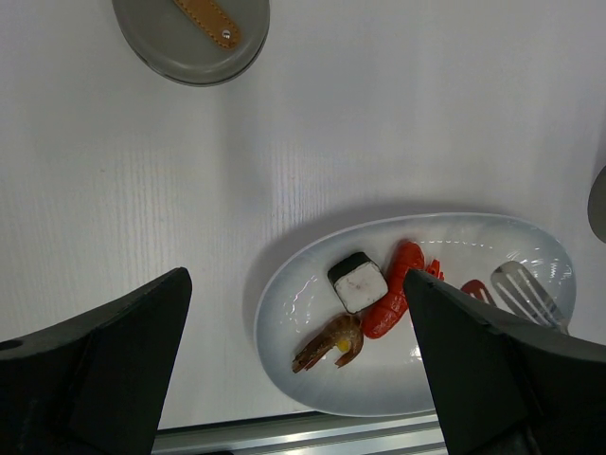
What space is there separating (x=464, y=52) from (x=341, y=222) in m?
0.182

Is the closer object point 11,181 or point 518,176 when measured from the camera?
point 11,181

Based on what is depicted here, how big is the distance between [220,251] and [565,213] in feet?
1.152

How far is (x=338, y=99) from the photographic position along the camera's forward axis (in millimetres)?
304

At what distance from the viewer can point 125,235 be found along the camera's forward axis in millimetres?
293

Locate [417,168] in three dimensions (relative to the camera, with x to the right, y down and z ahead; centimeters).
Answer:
(10.2, -5.6, 33.3)

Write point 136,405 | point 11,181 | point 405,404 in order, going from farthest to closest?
point 405,404 → point 11,181 → point 136,405

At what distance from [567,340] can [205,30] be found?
0.872 ft

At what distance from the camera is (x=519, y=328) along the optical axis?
8.6cm

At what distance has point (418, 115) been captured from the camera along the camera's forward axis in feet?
1.056

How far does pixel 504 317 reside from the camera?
0.309 feet

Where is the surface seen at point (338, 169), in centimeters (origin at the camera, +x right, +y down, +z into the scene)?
(2.9, -5.3, 31.8)

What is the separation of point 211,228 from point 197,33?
0.145 m

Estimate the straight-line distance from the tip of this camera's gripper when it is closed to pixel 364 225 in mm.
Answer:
163

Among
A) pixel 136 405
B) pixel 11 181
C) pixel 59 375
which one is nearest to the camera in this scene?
pixel 59 375

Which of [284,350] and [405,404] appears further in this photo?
[405,404]

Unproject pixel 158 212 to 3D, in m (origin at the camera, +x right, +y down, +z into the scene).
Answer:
(-0.117, -0.014, 0.294)

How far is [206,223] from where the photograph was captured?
305mm

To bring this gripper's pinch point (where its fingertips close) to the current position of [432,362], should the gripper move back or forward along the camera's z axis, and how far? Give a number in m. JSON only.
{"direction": "back", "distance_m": 0.028}

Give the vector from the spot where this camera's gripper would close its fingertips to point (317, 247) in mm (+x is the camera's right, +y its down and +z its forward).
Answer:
(13, -5, 154)

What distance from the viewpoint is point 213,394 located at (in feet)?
1.117

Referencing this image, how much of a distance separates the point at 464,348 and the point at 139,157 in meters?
0.266

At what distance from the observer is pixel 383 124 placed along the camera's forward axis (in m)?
0.317

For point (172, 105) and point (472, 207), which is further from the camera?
point (472, 207)

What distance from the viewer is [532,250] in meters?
0.358

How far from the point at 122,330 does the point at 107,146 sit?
0.227 meters

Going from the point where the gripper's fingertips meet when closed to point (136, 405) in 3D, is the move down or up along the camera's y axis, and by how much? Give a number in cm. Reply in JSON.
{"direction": "down", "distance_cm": 2.9}
